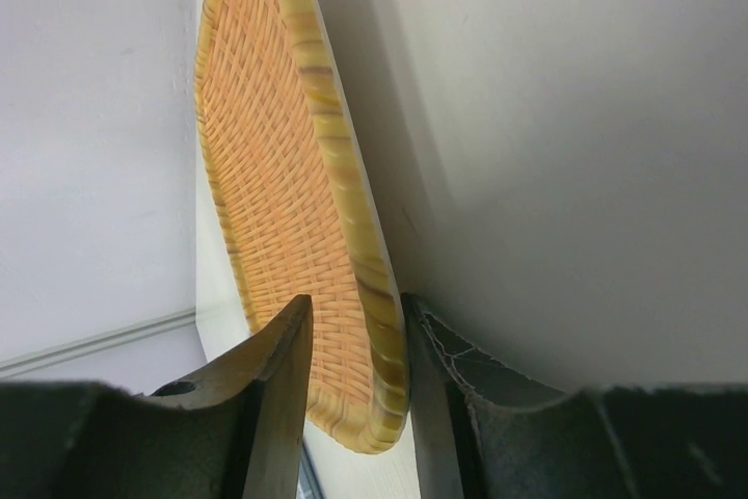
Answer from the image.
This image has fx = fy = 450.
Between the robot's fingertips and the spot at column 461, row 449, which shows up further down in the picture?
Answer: The spot at column 461, row 449
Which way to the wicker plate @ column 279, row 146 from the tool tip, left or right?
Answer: Left
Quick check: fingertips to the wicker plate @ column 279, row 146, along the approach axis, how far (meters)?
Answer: 0.073 meters
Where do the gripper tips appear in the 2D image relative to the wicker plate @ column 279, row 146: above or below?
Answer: Below
